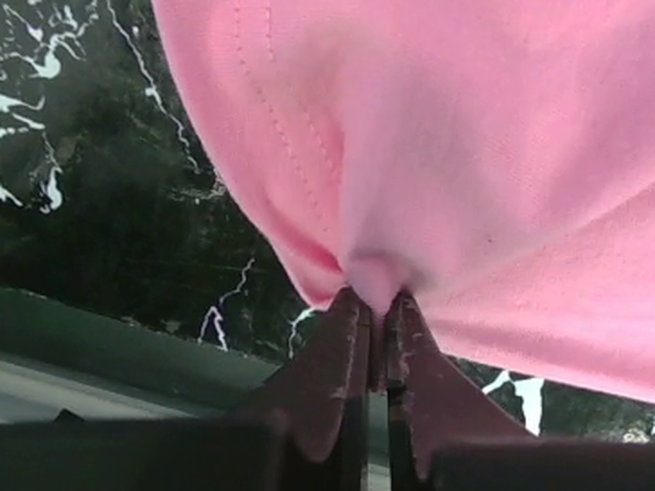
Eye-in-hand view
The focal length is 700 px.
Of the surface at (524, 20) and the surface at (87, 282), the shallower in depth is the surface at (524, 20).
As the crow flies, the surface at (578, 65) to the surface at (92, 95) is 9.3 cm.
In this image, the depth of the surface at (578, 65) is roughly 12.1 cm.
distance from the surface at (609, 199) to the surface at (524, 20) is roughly 3.7 cm
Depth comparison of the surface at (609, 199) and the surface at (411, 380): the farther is the surface at (609, 199).
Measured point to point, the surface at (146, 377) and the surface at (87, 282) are 3.1 cm apart.
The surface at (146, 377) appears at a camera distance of 17.9 cm.
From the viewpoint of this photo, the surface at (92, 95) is 14.0 cm away.
